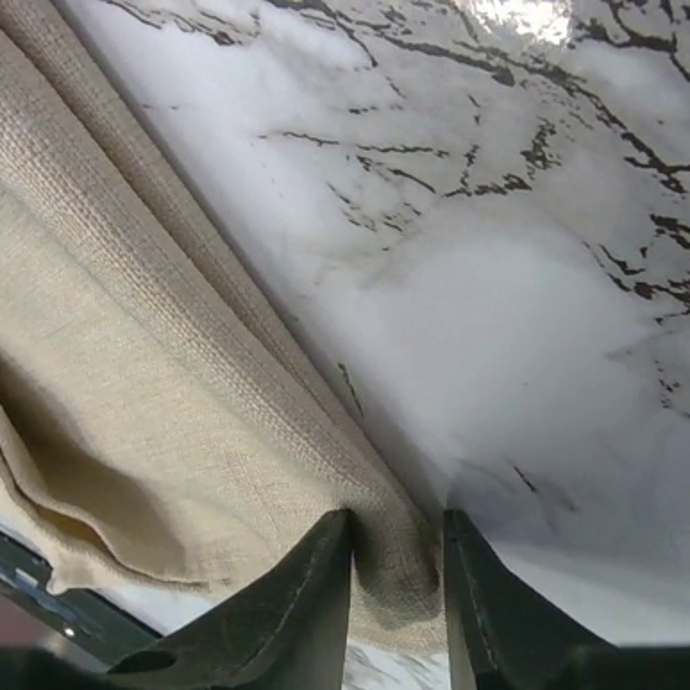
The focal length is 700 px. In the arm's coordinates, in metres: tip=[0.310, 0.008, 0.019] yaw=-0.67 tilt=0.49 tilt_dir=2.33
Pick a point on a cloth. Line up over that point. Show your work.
Cloth: at (59, 322)
Where the gripper would land: (396, 525)
Offset right in the image: about -0.091 m
Offset up in the image: about 0.021 m
Image right, in the arm's axes = (cos(yaw), sin(yaw)) = (cos(-0.67), sin(-0.67)) = (0.784, -0.621)
Image up, in the arm's axes = (-sin(yaw), cos(yaw)) = (0.621, 0.784)
Move = offset right * image right + offset up * image up = -0.091 * (0.784, -0.621) + 0.021 * (0.621, 0.784) = (-0.058, 0.073) m
Target = tip + move = (0.310, 0.008) + (-0.058, 0.073) = (0.252, 0.081) m
Distance to move = sqrt((-0.058)^2 + 0.073^2) = 0.093 m
Lined up before moving (within 0.02 m)? 0.093 >= 0.02, so no
